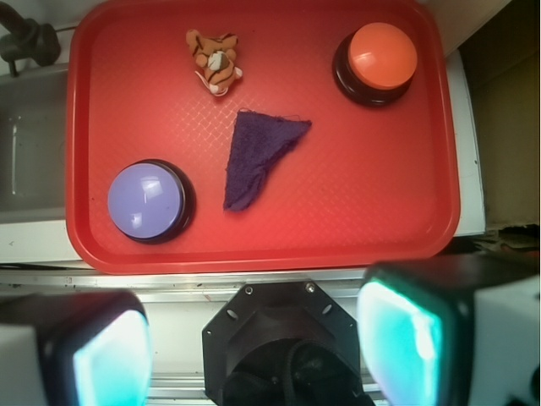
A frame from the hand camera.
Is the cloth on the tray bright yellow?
No, the cloth is dark purple.
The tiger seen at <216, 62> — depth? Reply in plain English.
About 299 millimetres from the camera.
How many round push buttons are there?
There are two round push buttons.
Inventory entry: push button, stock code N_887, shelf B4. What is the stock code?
N_887
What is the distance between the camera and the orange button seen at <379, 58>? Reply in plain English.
The depth is 271 millimetres.
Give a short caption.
A small tiger toy, a dark cloth and two round buttons sit on a red tray beside a sink.
